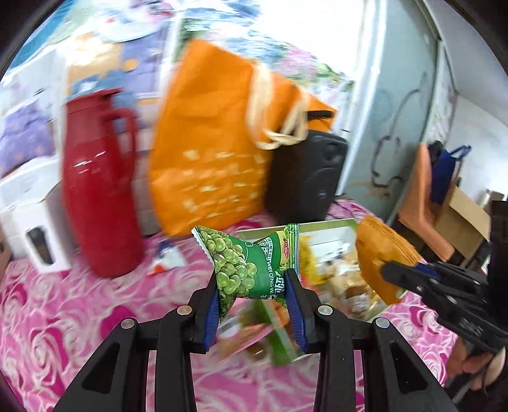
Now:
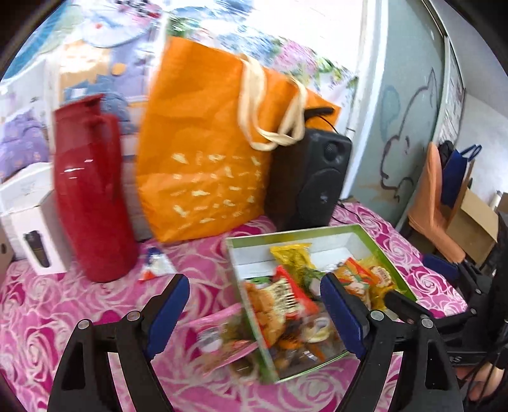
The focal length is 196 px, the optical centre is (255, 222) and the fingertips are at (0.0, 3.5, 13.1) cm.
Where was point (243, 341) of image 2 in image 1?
[258, 325]
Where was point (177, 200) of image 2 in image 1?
[187, 195]
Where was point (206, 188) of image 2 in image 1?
[215, 183]
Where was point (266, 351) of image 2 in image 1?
[283, 332]
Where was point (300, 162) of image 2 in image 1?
[301, 161]
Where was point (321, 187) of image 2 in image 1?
[320, 184]
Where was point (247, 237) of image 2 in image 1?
[254, 230]
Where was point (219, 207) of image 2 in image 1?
[225, 202]
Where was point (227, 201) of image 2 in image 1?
[233, 196]
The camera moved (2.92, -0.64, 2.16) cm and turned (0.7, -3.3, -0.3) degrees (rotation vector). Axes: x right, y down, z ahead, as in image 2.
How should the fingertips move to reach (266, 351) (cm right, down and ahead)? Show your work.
In image 1: (283, 332)
Lens distortion: too large to triangulate
Estimated depth ≈ 16.7 cm
Right of the camera ≈ 1.1 cm
Down from the camera ≈ 13.0 cm
Offset = (right, down, depth) − fingertips = (1.1, 13.0, 16.7) − (0.0, 3.5, 13.1) = (1.1, 9.5, 3.6) cm
Would closing now pinch that exact spot? no
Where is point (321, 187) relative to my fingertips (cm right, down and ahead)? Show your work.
In image 1: (320, 184)
Lens distortion: small
Corrected for the turn = (320, 184) rotated by (-0.7, 3.3, 0.3) degrees = (333, 186)
Parallax in x = 333 − 321 = 12 px
Pixels from centre = 333 − 255 = 78 px
Depth = (focal length × move right − pixels from centre × move ahead) ÷ parallax = (196 × 2.92 − 78 × 2.16) ÷ 12 = (572.32 − 168.48) ÷ 12 = 403.84 ÷ 12 = 33.7 cm
Right of the camera ≈ 12.0 cm
Down from the camera ≈ -6.5 cm
Offset = (right, down, depth) − fingertips = (12.0, -6.5, 33.7) − (0.0, 3.5, 13.1) = (12.0, -10.0, 20.6) cm
Would closing now pinch that exact spot? no
